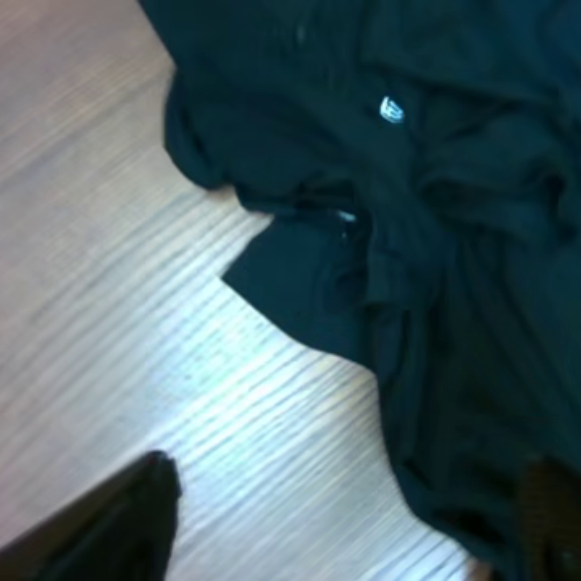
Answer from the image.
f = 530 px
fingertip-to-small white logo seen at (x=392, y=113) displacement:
2.9 cm right, 3.1 cm up and 30.2 cm forward.
